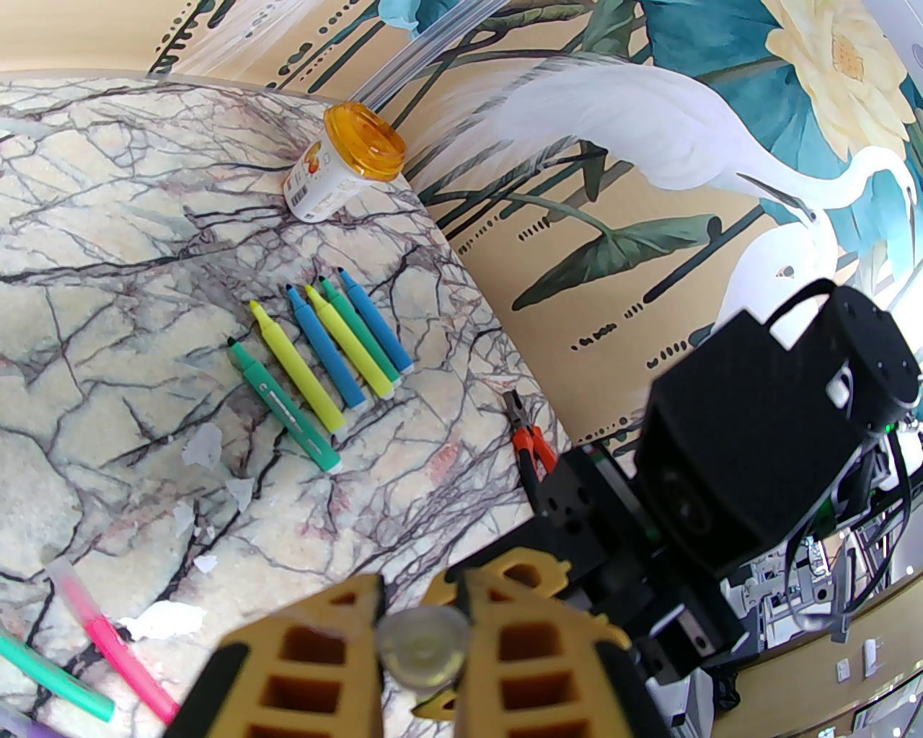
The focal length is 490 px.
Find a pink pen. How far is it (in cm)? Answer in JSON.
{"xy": [68, 585], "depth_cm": 16.1}
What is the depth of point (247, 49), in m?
0.474
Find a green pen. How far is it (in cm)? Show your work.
Pixel: (254, 372)
Edge pixels: (227, 339), (337, 472)
Size in pixels = √((337 - 227)² + (472 - 339)²) = 173 px
Real size ≈ 12.3 cm
Distance from the camera = focal length · real size / size in pixels = 490 · 12.3 / 173 = 34.8 cm
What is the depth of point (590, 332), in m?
0.719
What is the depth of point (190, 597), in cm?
22.0
